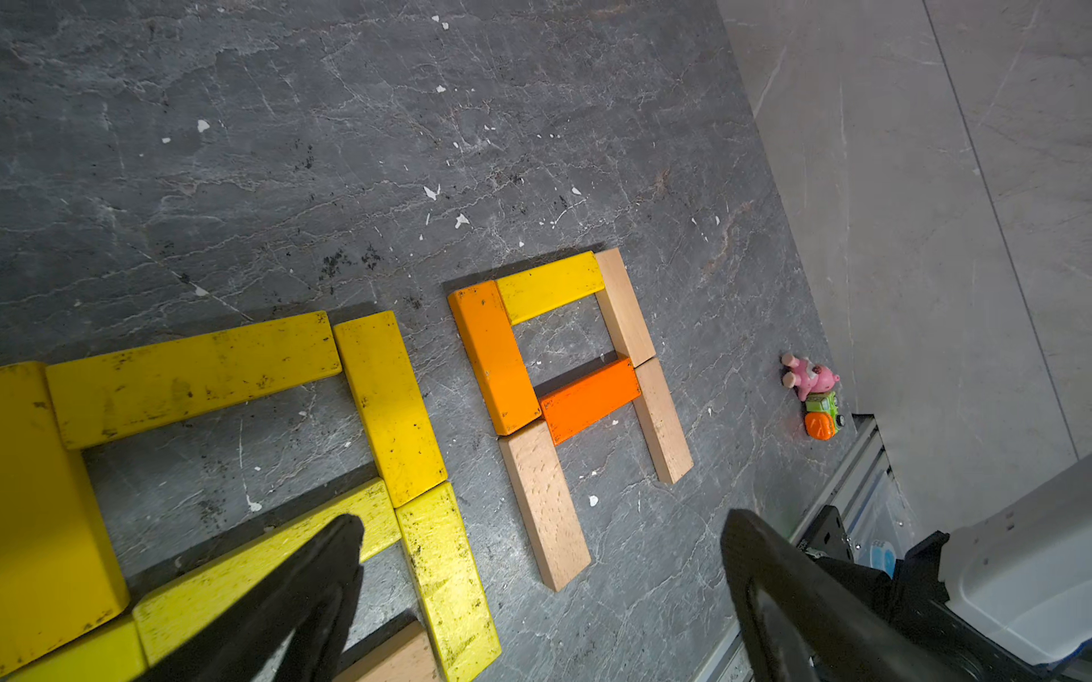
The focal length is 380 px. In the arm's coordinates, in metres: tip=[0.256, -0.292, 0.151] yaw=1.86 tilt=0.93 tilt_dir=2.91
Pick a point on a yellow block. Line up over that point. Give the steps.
Yellow block: pixel (127, 391)
Where the gripper would land: (411, 497)
Gap right in the picture ≈ -0.111 m
Gap up in the picture ≈ 0.041 m
Picture right, in the arm's axes = (cos(yaw), sin(yaw)) = (cos(1.86), sin(1.86)) = (-0.285, 0.958)
Picture up, in the arm's axes = (-sin(yaw), cos(yaw)) = (-0.958, -0.285)
Move = gap right × picture right + gap up × picture up = -0.111 × (-0.285, 0.958) + 0.041 × (-0.958, -0.285) = (-0.008, -0.118) m
New position = tip + move = (0.256, -0.292) + (-0.008, -0.118) = (0.248, -0.410) m
Length of the move = √((-0.008)² + (-0.118)²) = 0.118 m
Lined up before moving (within 0.02 m)? 0.118 ≥ 0.02, so no
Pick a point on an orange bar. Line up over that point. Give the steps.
Orange bar: pixel (593, 396)
Where the gripper would land: (411, 497)
Gap right in the picture ≈ 0.120 m
Gap up in the picture ≈ 0.056 m
Picture right, in the arm's axes = (cos(yaw), sin(yaw)) = (cos(1.86), sin(1.86)) = (-0.285, 0.958)
Picture up, in the arm's axes = (-sin(yaw), cos(yaw)) = (-0.958, -0.285)
Move = gap right × picture right + gap up × picture up = 0.120 × (-0.285, 0.958) + 0.056 × (-0.958, -0.285) = (-0.088, 0.099) m
New position = tip + move = (0.256, -0.292) + (-0.088, 0.099) = (0.168, -0.193) m
Length of the move = √((-0.088)² + 0.099²) = 0.132 m
Lined up before moving (within 0.02 m)? 0.132 ≥ 0.02, so no
